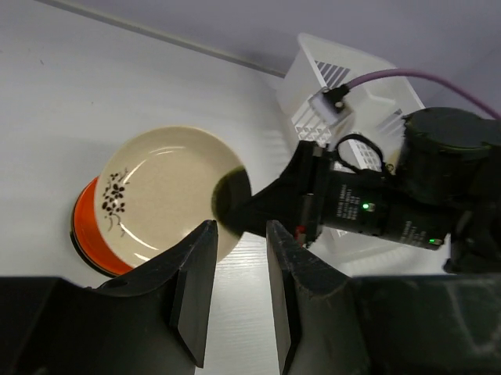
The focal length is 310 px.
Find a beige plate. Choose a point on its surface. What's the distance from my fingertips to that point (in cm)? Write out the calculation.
Where the fingertips would meet: pixel (240, 225), depth ~ 14.9 cm
Beige plate: pixel (165, 191), depth ~ 30.8 cm
Forward = object depth - fingertip depth = 30.8 - 14.9 = 15.9 cm
Right of the fingertips ~ -8.2 cm
Down from the fingertips ~ -1.6 cm
Total distance = sqrt(forward**2 + right**2 + down**2) = sqrt(15.9**2 + (-8.2)**2 + (-1.6)**2) = 18.0 cm
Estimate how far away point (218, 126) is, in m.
0.549
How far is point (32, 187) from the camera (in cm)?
36.0
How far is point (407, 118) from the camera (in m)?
0.230
